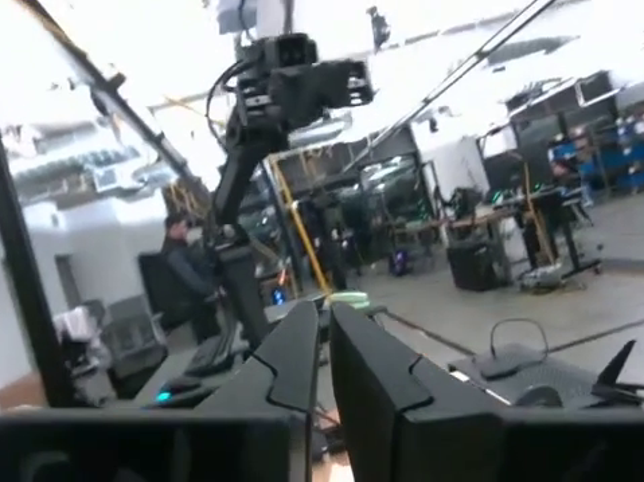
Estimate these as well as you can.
Operator: Q: distance between the point at [93, 120] and the point at [73, 207]? In meters, please. Roughly is fine.
Robot: I get 0.9 m.
Operator: i need the depth for the point at [93, 120]
In meters, please. Roughly is fine.
Robot: About 4.4 m.
Operator: Between the point at [468, 320] and the point at [441, 134], how far is it? In meters, please. Roughly is fine.
Robot: About 2.8 m, straight-line.
Operator: Estimate depth: the point at [441, 134]. In meters, please. Roughly is fine.
Robot: The depth is 6.1 m.
Operator: Is the point at [303, 330] further away from the camera than the point at [73, 207]?
Robot: no
Operator: Please report the distance between the lens and the point at [629, 177]. In meters, please. Roughly is fine.
Robot: The camera is 6.3 m from the point at [629, 177].
Operator: distance camera the point at [488, 289]
In meters, please. Roughly is fine.
Robot: Looks like 5.3 m.
Operator: How far from the camera would you say the point at [468, 320] is? In meters, please. Roughly is fine.
Robot: It's roughly 4.4 m from the lens.
